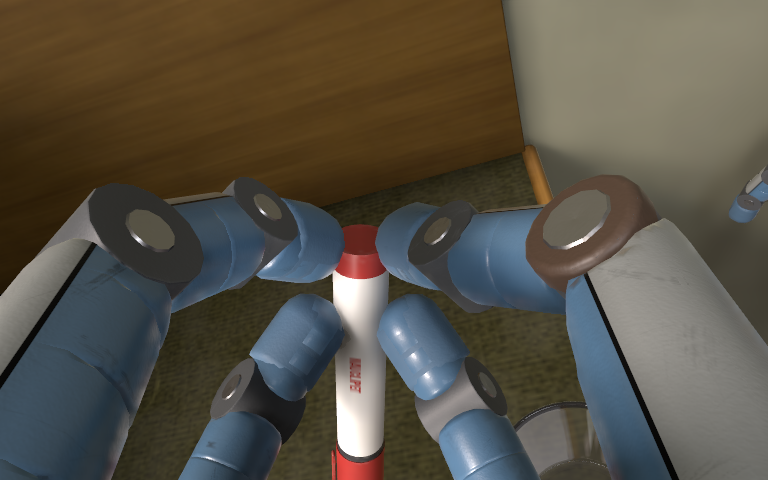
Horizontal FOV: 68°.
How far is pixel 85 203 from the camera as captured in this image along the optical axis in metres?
0.088

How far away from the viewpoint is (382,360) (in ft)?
0.602

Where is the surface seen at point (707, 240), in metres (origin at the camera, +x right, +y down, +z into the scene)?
(0.368, 0.001, 0.646)

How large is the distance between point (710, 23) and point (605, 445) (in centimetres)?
45.4

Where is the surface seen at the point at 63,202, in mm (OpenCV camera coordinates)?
(-283, -33, 501)

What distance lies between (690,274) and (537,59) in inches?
15.52

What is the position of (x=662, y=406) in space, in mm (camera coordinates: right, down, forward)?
(31, 18, 63)

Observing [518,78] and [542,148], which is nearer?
[518,78]

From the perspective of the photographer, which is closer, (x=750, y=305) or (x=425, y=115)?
(x=425, y=115)

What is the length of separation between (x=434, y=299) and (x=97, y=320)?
0.373 m

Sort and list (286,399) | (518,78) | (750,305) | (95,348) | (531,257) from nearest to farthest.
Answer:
(95,348) → (531,257) → (286,399) → (518,78) → (750,305)

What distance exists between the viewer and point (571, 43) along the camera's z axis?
42.8 cm

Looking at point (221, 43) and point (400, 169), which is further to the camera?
point (400, 169)

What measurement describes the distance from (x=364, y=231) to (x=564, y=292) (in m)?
0.082

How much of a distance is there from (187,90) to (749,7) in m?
0.416

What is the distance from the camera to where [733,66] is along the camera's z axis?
45.6 centimetres

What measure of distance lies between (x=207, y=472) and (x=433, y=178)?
15.51 inches

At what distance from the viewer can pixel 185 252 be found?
98mm

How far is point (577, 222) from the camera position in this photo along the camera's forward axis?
9.5 centimetres

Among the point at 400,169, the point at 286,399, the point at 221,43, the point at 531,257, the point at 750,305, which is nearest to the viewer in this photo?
the point at 531,257

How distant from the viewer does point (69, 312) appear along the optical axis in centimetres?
7.2

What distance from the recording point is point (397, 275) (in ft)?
0.508

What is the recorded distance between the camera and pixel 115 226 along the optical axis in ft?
0.292
